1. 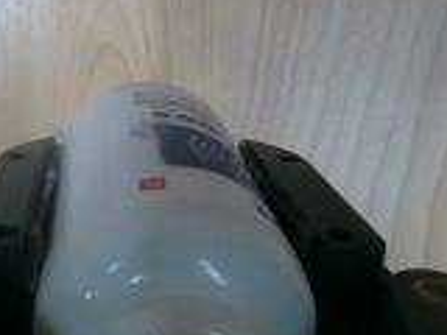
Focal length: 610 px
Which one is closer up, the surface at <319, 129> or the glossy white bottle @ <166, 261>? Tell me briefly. I'd say the glossy white bottle @ <166, 261>.
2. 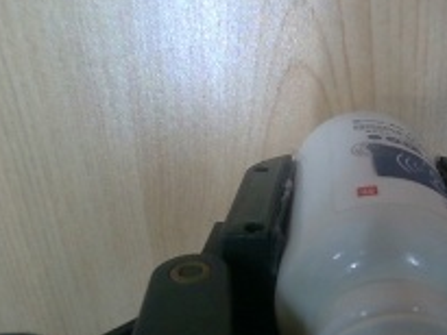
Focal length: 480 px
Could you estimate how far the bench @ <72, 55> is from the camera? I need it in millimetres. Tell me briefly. Maybe 132 mm.
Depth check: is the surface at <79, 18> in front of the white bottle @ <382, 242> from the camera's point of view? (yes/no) No.
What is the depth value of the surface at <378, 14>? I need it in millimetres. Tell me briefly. Roughly 109 mm.
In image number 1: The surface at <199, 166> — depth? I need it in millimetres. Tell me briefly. It's about 80 mm away.
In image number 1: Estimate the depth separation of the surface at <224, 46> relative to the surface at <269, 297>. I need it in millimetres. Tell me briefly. 120 mm farther.
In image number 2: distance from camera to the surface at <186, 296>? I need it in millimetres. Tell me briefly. Looks like 68 mm.
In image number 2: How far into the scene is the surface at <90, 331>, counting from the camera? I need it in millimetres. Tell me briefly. The surface at <90, 331> sits about 177 mm away.
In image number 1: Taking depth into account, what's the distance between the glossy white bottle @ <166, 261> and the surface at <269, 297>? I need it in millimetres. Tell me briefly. Best guess: 13 mm.
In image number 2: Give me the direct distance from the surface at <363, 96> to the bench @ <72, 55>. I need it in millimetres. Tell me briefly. Just about 76 mm.
